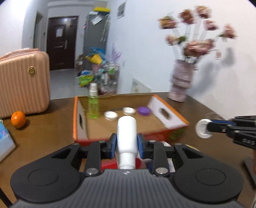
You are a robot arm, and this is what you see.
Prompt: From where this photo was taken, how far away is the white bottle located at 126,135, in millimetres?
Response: From the viewpoint of this photo, the white bottle located at 126,135 is 134 mm away.

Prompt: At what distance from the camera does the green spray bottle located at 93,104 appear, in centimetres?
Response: The z-distance from the camera to the green spray bottle located at 93,104 is 39.4 cm.

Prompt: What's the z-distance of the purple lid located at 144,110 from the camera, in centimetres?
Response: The range from the camera to the purple lid located at 144,110 is 48.2 cm.

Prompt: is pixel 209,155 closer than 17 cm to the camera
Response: No.

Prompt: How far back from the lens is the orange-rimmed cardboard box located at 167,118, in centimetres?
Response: Along the camera's viewing axis, the orange-rimmed cardboard box located at 167,118 is 43.4 cm out.

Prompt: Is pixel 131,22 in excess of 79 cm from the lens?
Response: Yes.

